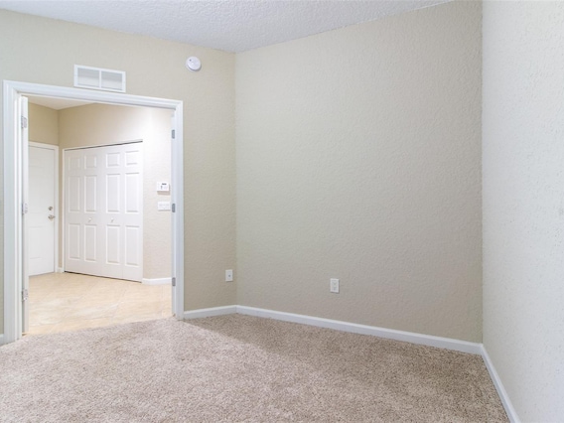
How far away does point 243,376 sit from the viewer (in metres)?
2.09

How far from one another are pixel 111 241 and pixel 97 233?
0.33 m

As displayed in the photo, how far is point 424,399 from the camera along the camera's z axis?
185 cm

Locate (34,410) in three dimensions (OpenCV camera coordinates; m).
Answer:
(-1.30, 1.05, 1.73)

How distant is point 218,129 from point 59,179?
377 cm

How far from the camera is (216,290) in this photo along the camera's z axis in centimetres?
331

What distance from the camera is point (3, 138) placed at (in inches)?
101

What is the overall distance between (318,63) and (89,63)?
197 centimetres

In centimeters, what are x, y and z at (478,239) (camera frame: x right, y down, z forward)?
(140, 20, 242)

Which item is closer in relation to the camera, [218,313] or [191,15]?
[191,15]

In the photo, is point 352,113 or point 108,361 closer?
point 108,361

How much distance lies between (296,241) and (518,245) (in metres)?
1.82

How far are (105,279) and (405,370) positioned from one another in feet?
14.5

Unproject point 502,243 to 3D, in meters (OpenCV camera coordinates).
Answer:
(1.22, 0.18, 1.87)

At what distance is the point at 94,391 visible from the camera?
6.28ft

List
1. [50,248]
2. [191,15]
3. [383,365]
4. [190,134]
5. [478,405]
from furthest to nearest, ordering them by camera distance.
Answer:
[50,248]
[190,134]
[191,15]
[383,365]
[478,405]

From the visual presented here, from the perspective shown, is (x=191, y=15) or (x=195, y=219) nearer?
(x=191, y=15)

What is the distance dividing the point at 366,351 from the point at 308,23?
8.74 ft

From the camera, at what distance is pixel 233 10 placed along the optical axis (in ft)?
8.51

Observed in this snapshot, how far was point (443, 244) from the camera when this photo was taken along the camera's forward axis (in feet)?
8.30

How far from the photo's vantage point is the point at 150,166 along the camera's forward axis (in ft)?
15.4

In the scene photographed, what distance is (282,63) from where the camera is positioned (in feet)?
10.3

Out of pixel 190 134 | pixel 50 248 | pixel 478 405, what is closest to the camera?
pixel 478 405
